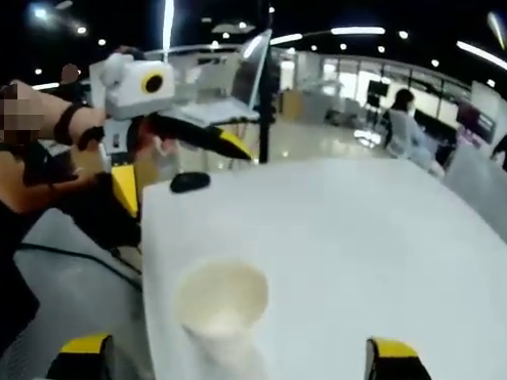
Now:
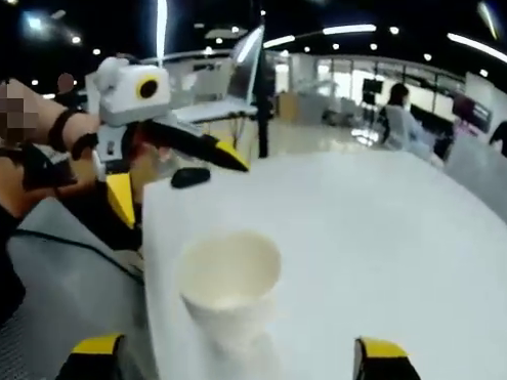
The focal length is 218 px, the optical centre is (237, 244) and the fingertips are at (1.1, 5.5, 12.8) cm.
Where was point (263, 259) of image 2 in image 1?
[253, 289]
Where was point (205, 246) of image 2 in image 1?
[199, 276]
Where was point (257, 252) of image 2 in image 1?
[247, 283]
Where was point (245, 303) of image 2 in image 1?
[237, 329]
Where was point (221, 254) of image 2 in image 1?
[214, 284]
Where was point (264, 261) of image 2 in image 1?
[254, 291]
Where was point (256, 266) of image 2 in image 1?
[246, 295]
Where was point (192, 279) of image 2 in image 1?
[188, 305]
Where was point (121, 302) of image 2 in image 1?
[120, 304]
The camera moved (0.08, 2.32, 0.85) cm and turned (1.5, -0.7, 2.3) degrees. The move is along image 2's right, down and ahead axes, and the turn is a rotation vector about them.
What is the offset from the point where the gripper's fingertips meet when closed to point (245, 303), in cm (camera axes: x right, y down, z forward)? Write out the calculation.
In image 1: (237, 329)
Lens distortion: too large to triangulate
Estimated depth: about 12.2 cm
Right of the camera = (x - centre x) * depth / focal length = (245 - 237) * 12.2 / 218 = 0.4 cm
Down from the camera = (y - centre y) * depth / focal length = (303 - 244) * 12.2 / 218 = 3.3 cm
From the fingertips = (right, down, depth) - fingertips = (0.4, 3.3, 12.2) - (1.1, 5.5, 12.8) = (-0.7, -2.2, -0.6) cm
Is that point where the fingertips would close? no
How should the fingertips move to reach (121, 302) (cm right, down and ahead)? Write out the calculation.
In image 1: (120, 304)
Lens distortion: too large to triangulate
Estimated depth: about 23.8 cm
Right of the camera: about -14.6 cm
Down from the camera: about 7.3 cm
From the fingertips = (right, down, depth) - fingertips = (-14.6, 7.3, 23.8) - (1.1, 5.5, 12.8) = (-15.7, 1.8, 11.0) cm
Is that point where the fingertips would close? no
